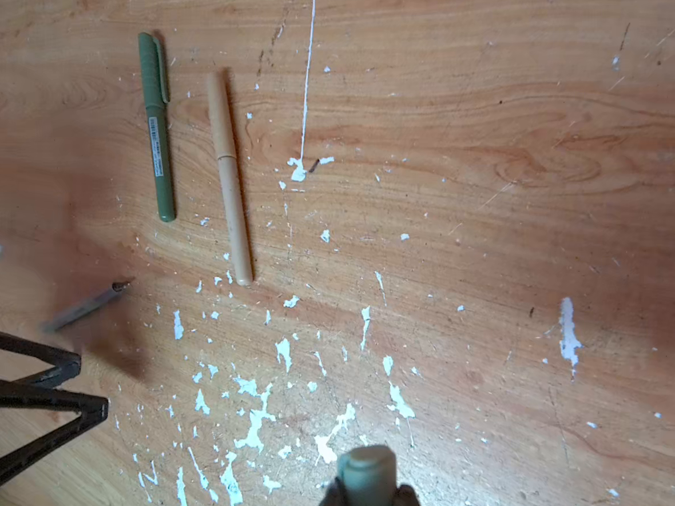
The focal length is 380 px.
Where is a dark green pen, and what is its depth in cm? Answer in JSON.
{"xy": [151, 60], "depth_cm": 29.1}
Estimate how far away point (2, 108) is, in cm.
40.5
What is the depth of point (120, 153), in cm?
31.8
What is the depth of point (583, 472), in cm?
17.1
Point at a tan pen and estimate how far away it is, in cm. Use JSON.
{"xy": [217, 88], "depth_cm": 26.1}
